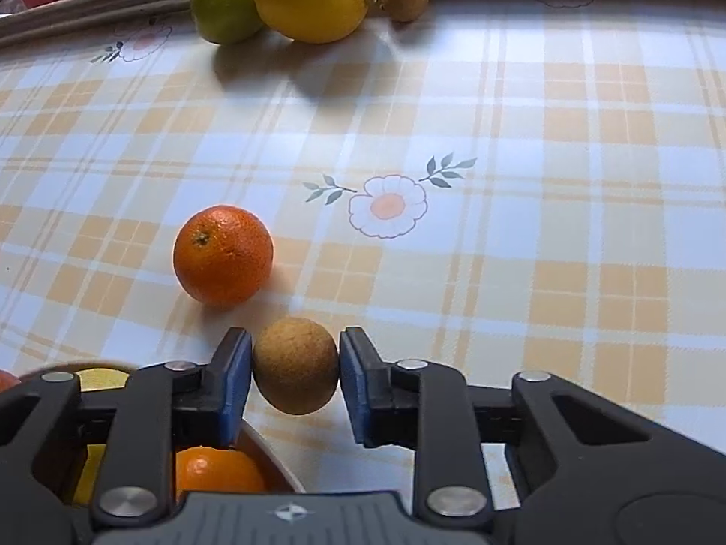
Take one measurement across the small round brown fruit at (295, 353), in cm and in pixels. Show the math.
True size ≈ 2.4 cm
Opposite edges: (295, 316), (295, 416)
Apparent size = 416 - 316 = 100 px
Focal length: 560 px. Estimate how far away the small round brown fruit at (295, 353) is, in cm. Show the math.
Depth = focal length · true size / apparent size = 560 · 2.4 / 100 = 13.4 cm
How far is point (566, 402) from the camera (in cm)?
7.8
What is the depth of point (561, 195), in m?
0.194
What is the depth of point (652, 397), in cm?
14.0
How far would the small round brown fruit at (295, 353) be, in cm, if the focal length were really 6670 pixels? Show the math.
Depth = focal length · true size / apparent size = 6670 · 2.4 / 100 = 160.1 cm
